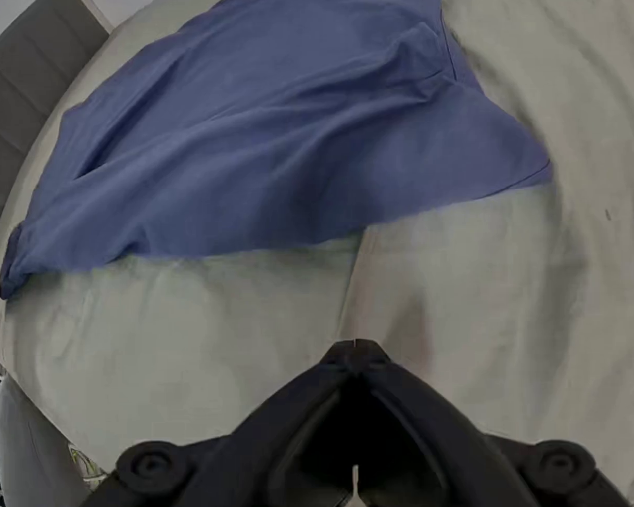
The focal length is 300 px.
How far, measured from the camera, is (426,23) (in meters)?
0.172

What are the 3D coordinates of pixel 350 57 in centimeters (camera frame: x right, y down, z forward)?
(2.2, -14.3, 18.4)

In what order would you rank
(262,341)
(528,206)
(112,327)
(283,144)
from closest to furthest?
(528,206), (262,341), (283,144), (112,327)

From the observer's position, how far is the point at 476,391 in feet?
0.353

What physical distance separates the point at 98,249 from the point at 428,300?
0.249 metres

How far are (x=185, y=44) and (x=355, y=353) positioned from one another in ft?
1.387

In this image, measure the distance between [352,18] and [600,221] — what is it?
0.250m

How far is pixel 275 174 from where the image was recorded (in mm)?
169

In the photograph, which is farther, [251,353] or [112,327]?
[112,327]

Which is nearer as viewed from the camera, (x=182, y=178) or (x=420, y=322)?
(x=420, y=322)

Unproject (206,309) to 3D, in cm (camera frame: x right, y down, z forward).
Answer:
(-6.6, 3.4, 16.9)

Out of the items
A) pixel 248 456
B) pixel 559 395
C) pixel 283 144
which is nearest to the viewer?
pixel 248 456

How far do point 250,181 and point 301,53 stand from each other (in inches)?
5.18

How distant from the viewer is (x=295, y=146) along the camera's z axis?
0.562 ft

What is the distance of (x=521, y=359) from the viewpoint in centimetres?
10.4

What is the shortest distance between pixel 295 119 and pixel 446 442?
184 mm

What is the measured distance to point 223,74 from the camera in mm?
244

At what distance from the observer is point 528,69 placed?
0.454 feet

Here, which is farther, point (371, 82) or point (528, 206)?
point (371, 82)

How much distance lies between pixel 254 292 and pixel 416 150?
11.9 centimetres

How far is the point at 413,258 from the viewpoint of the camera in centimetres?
13.5

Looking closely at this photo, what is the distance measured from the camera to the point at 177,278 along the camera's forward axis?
7.28 inches

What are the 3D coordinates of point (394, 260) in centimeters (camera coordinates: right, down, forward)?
(3.7, 0.4, 13.8)
